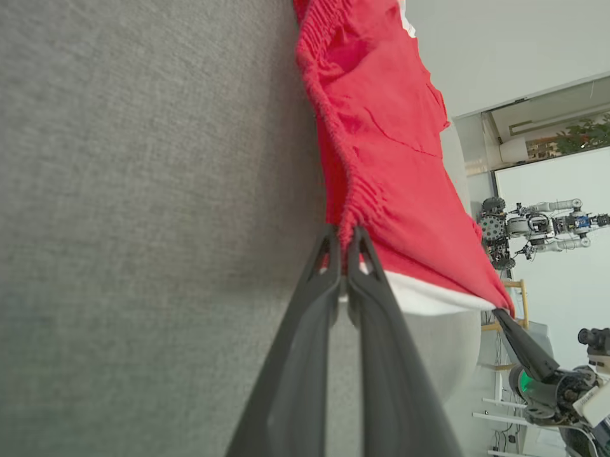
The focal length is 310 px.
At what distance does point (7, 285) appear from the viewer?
0.257 ft

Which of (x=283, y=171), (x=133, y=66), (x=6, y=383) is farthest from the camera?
(x=283, y=171)

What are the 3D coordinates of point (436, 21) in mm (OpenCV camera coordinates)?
(307, -487, 681)

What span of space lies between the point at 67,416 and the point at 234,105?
0.12 metres

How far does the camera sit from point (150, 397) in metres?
0.10

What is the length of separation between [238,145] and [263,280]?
0.06 metres

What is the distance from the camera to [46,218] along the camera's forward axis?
84mm

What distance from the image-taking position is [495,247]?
2590mm

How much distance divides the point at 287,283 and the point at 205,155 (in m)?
0.07

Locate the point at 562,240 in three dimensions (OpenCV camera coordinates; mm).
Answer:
(2265, 113, 2509)

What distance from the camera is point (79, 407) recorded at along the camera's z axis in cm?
8.9

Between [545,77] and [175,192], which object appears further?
[545,77]

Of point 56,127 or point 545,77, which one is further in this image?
point 545,77

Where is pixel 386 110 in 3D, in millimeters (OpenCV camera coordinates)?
(50, -73, 185)

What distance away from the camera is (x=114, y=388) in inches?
3.76

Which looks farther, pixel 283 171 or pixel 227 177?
pixel 283 171

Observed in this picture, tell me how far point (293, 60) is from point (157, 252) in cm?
12.2

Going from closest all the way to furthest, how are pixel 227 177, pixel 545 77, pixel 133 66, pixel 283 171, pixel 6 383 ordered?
pixel 6 383, pixel 133 66, pixel 227 177, pixel 283 171, pixel 545 77

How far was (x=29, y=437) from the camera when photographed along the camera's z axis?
0.264ft

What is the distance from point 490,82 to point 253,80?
998mm

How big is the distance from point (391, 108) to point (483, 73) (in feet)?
2.86

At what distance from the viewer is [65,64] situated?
3.45 inches

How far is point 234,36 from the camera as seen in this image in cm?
13.4
